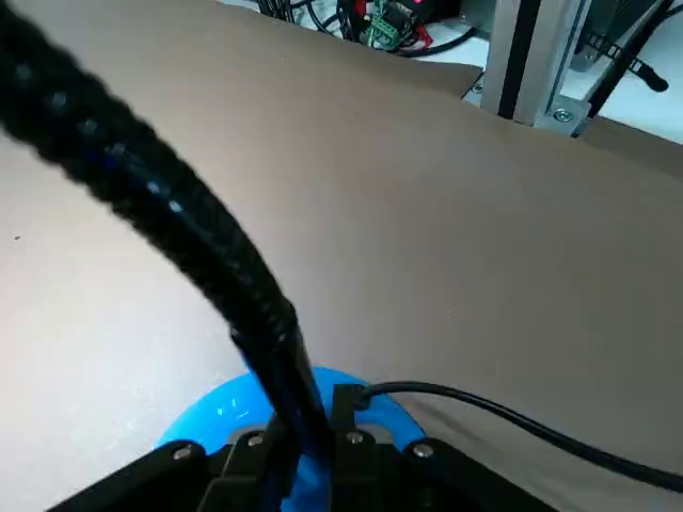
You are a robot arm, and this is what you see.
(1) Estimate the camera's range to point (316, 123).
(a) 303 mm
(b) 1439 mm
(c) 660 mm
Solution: a
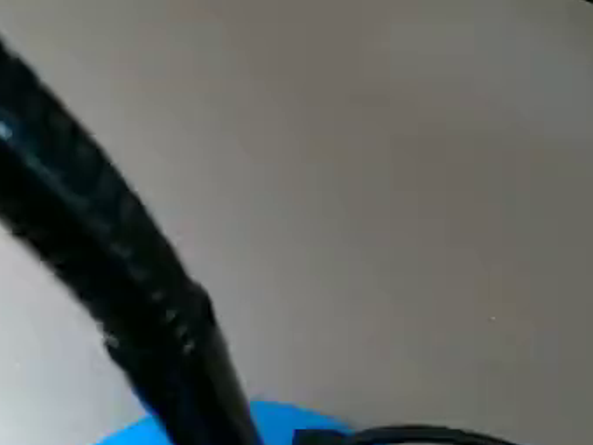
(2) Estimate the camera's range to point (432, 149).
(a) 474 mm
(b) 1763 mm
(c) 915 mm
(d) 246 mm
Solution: d
